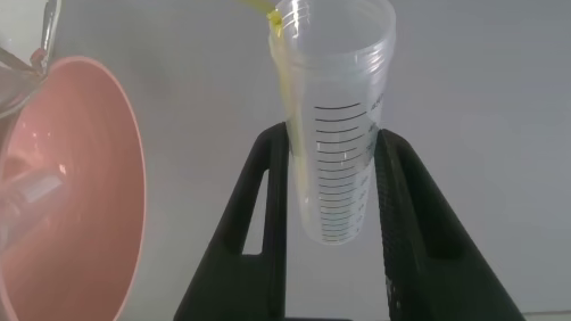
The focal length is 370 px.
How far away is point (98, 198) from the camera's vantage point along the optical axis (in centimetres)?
25.9

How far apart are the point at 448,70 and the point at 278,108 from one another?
14.7cm

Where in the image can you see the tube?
(330,96)

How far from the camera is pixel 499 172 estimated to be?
0.337 meters

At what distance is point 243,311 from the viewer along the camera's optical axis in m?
0.069

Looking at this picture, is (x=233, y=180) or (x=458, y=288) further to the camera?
(x=233, y=180)

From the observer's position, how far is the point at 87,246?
0.811 feet

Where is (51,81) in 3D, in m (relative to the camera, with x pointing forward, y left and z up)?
(0.193, 0.120, 0.041)

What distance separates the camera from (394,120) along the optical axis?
1.030 feet

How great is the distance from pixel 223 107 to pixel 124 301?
156 millimetres

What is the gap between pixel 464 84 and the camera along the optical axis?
308mm

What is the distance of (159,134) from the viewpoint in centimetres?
30.7

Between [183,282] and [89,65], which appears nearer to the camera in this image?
[89,65]

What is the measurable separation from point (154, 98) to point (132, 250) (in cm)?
11.8

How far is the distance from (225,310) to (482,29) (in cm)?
31.4

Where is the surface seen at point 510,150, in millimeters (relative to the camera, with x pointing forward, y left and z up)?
(331, -207, 9)

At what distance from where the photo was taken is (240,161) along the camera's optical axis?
0.318 m
